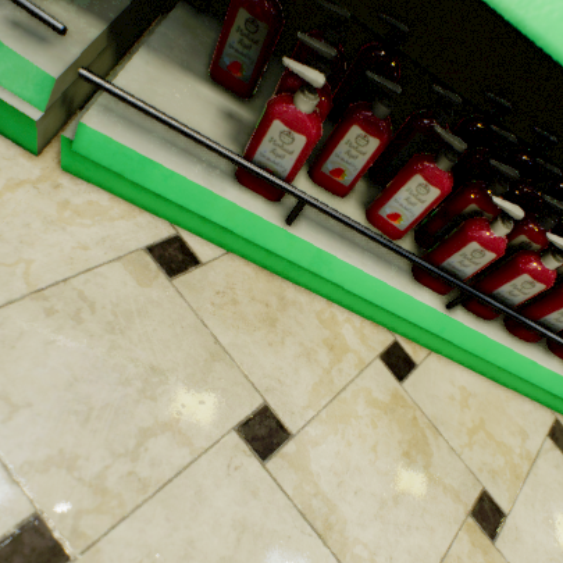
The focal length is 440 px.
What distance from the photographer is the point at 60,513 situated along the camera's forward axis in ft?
2.30

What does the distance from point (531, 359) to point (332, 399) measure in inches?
23.2

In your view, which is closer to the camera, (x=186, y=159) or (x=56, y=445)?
(x=56, y=445)

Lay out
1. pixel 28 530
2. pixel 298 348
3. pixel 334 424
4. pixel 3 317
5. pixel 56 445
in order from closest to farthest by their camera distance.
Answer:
pixel 28 530, pixel 56 445, pixel 3 317, pixel 334 424, pixel 298 348

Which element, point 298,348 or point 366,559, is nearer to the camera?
point 366,559

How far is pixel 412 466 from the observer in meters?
1.01

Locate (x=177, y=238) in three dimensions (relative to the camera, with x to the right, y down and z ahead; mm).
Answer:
(-237, -93, 1069)

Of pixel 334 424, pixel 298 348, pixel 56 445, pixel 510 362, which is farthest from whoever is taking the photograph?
pixel 510 362

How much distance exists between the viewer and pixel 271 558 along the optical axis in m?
0.78

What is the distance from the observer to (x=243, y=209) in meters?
1.00

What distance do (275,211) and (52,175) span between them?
1.58 ft

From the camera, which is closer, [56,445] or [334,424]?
[56,445]

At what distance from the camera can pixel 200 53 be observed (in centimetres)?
120

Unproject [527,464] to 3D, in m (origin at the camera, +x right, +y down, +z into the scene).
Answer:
(0.70, 0.52, 1.16)

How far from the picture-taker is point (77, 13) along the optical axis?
1083 millimetres

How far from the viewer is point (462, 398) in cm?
119

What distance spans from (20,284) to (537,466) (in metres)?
1.36

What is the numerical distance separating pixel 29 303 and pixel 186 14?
0.86 meters

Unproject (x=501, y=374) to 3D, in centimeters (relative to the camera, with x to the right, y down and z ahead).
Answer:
(65, 27, 124)

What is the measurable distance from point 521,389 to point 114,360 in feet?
3.74

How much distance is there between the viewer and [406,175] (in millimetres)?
1030

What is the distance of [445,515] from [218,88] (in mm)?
1168

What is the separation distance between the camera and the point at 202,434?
0.85 metres
